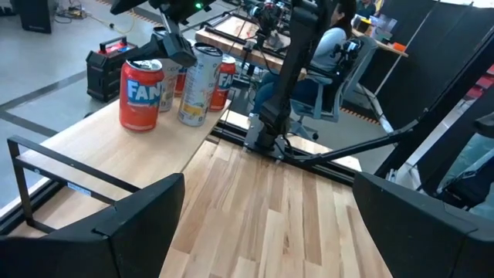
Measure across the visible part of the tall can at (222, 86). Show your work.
Actual size ≈ 12.5 cm
Endpoints: (216, 110), (231, 57)
Size in the image = √((231 − 216)² + (110 − 57)²) = 55 px
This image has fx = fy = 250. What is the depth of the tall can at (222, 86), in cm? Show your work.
Depth = focal length × actual size ÷ size in the image = 250 × 12.5 ÷ 55 = 56.8 cm
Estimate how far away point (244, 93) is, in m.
2.811
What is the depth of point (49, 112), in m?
1.811
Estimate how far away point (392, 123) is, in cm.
372.2
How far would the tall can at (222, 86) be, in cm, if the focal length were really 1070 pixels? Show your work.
Depth = focal length × actual size ÷ size in the image = 1070 × 12.5 ÷ 55 = 243.2 cm
